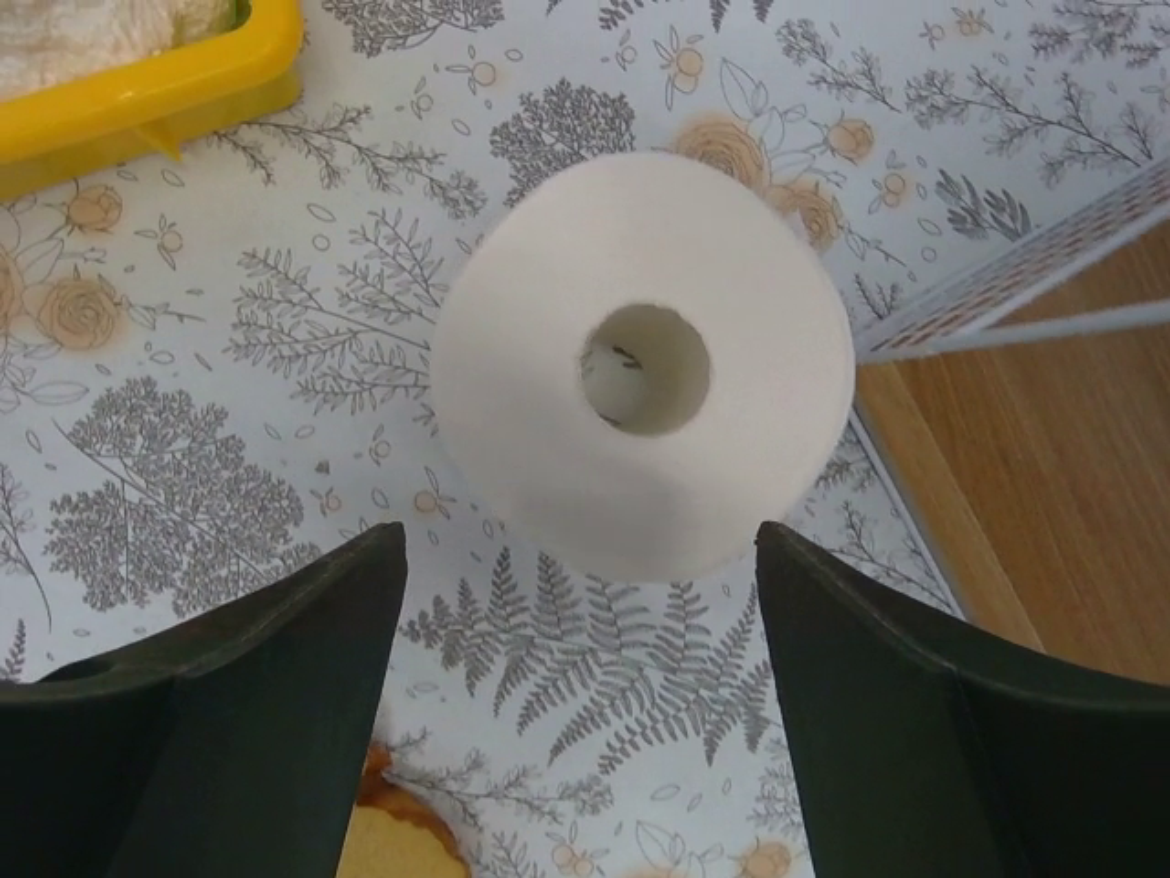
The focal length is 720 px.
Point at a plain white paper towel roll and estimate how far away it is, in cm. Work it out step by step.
Pixel: (640, 266)
Edges: (498, 514), (786, 225)
Span in the image = √((786 - 498)² + (514 - 225)²) = 408 px
True span ≈ 10.6 cm
Distance = focal length · true span / span in the image = 720 · 10.6 / 408 = 18.7 cm
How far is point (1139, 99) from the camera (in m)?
0.300
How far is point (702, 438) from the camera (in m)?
0.188
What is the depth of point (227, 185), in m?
0.269
